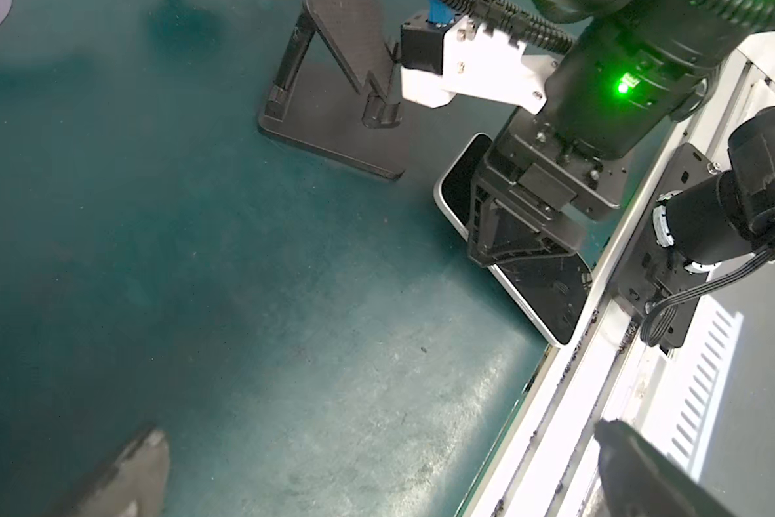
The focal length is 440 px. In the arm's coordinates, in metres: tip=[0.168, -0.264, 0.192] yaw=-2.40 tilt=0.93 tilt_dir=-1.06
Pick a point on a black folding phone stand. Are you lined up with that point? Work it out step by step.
Black folding phone stand: pixel (329, 111)
Going straight down, the gripper lands at: (281, 431)
Offset right in the image ≈ 0.019 m
Offset up in the image ≈ 0.205 m
Image right, in the arm's axes = (cos(yaw), sin(yaw)) = (cos(-2.40), sin(-2.40)) = (-0.737, -0.675)
Image up, in the arm's axes = (-sin(yaw), cos(yaw)) = (0.675, -0.737)
Move = offset right * image right + offset up * image up = 0.019 * (-0.737, -0.675) + 0.205 * (0.675, -0.737) = (0.124, -0.164) m
New position = tip + move = (0.168, -0.264) + (0.124, -0.164) = (0.292, -0.428) m
Distance to move = sqrt(0.124^2 + (-0.164)^2) = 0.206 m
Lined up (within 0.02 m)? 0.206 >= 0.02, so no
